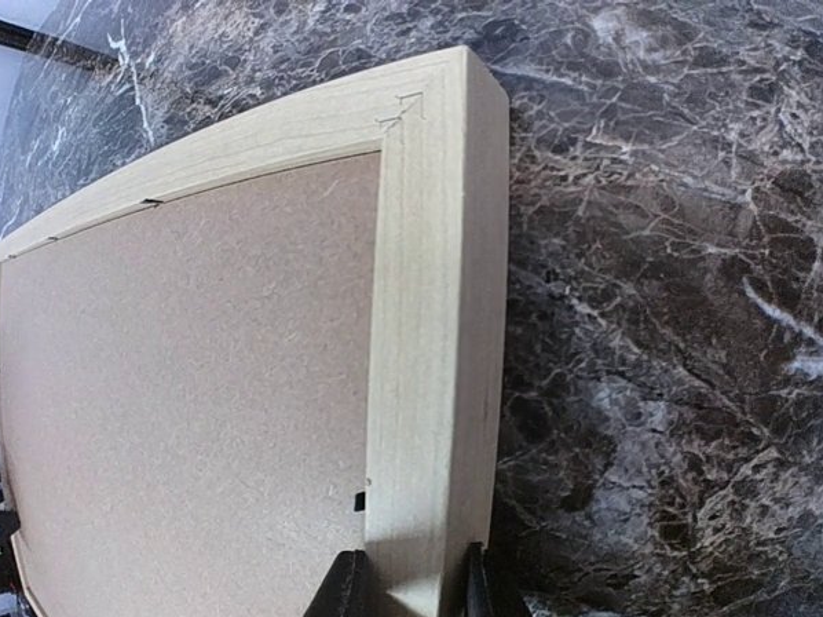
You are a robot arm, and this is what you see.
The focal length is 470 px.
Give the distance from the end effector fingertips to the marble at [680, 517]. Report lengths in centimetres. The gap is 5.7 cm.
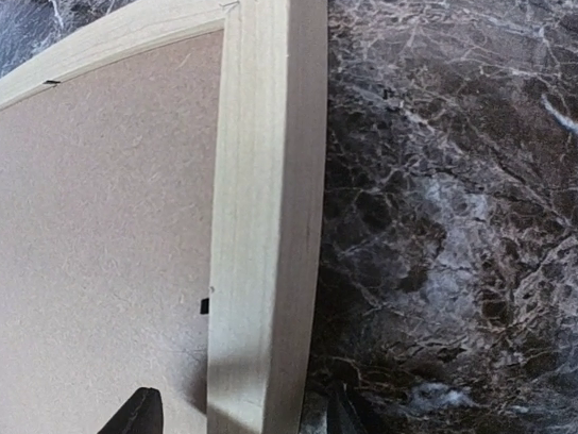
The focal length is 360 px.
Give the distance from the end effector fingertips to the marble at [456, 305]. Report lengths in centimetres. The gap is 6.3 cm.
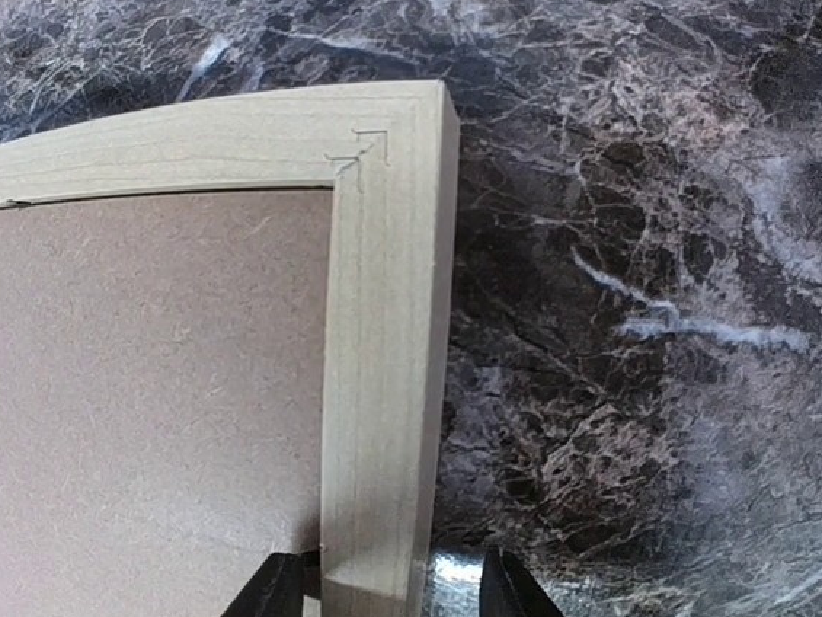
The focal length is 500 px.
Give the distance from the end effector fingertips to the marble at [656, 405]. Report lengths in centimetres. The gap is 6.6 cm.
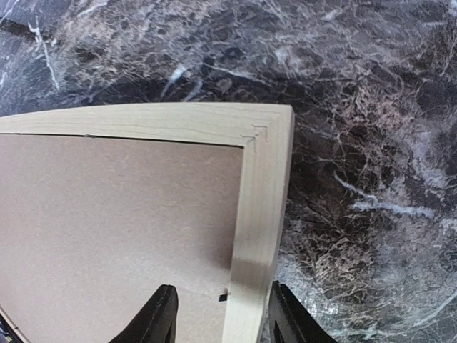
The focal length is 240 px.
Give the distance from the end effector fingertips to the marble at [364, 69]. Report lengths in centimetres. The gap is 12.5 cm.
